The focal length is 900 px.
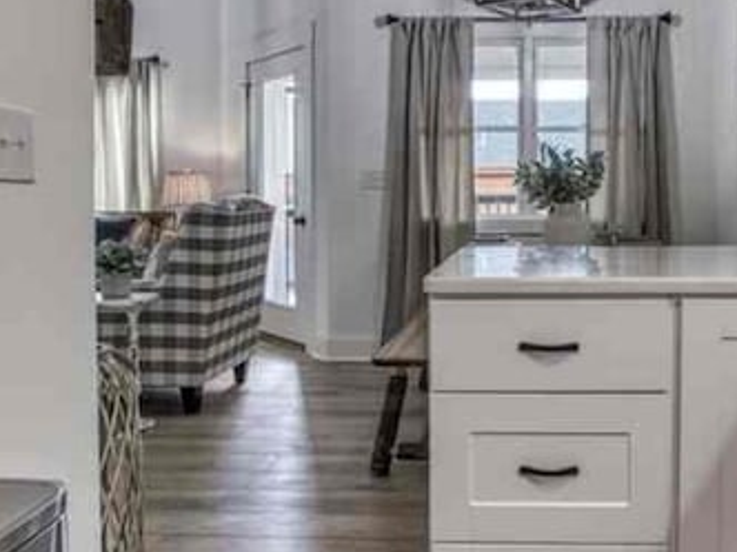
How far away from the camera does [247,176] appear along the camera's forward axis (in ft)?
22.3

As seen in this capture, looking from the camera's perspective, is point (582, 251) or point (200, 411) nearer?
point (582, 251)

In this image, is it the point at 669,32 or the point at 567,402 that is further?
the point at 669,32

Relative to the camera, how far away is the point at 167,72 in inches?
275

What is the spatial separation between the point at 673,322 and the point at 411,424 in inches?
95.7

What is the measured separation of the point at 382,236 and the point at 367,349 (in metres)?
0.68

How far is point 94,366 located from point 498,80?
3.81 m

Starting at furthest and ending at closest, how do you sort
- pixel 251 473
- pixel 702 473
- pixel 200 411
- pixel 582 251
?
pixel 200 411
pixel 251 473
pixel 582 251
pixel 702 473

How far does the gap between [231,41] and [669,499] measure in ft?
19.2

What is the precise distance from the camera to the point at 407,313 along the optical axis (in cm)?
518

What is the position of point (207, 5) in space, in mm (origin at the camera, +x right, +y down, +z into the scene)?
(-1223, -2086, 7013)

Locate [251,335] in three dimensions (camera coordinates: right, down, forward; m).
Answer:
(-0.61, 0.31, 4.96)

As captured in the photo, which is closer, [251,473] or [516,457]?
[516,457]

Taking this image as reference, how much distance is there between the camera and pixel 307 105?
559cm

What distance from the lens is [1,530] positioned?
3.42 ft

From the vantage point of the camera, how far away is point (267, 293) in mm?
6556

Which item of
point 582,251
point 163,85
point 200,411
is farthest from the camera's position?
point 163,85

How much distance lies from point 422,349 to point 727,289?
147 cm

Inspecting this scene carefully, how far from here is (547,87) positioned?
201 inches

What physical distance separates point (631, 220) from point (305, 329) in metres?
2.20

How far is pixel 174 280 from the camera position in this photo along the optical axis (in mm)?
4323

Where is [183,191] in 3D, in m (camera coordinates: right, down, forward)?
(-1.31, -0.62, 6.70)

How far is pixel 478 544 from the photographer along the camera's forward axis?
5.87ft
